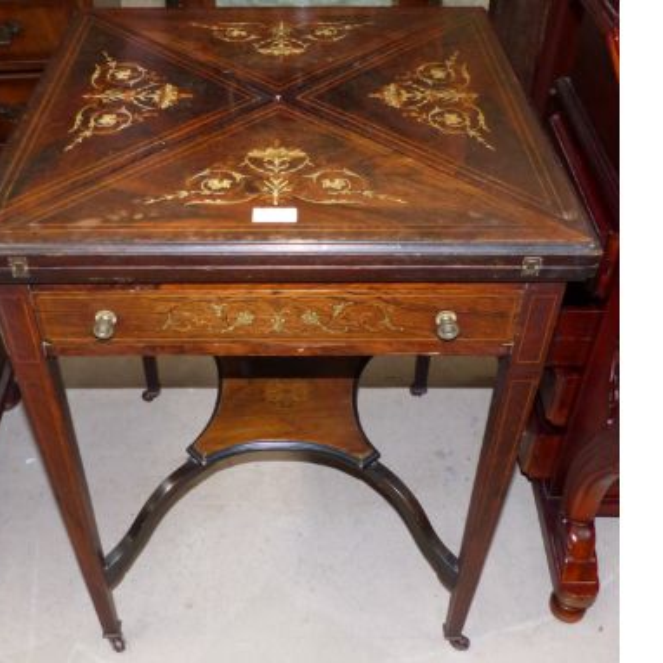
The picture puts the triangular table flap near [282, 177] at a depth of 47.0 inches.
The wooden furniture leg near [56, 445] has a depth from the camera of 50.5 inches.
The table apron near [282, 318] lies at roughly 45.9 inches from the camera.
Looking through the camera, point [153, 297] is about 45.4 inches away.
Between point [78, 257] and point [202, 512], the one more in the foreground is point [78, 257].
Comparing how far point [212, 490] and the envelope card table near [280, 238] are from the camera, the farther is point [212, 490].
